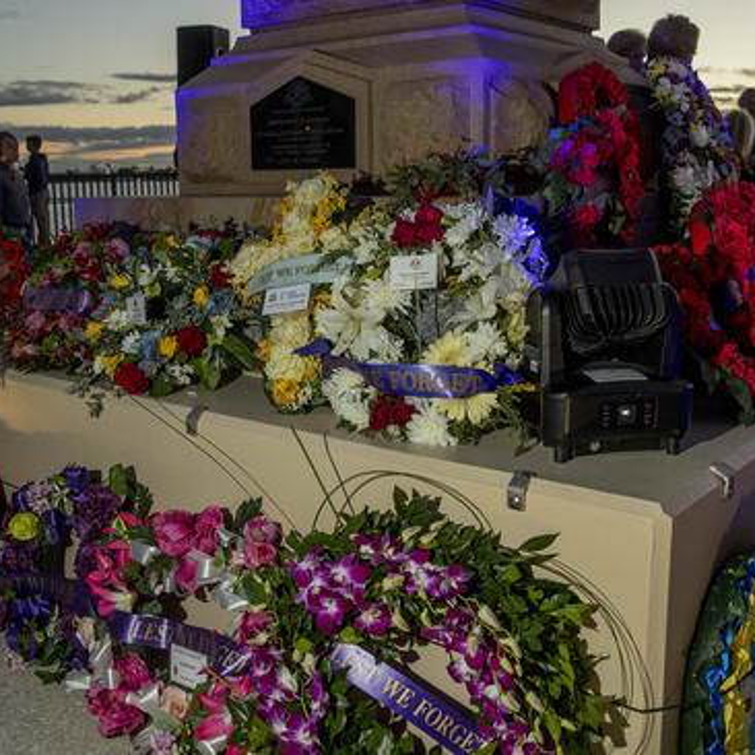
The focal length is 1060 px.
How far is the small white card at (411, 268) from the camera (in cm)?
248.0
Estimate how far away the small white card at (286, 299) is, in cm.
282.7
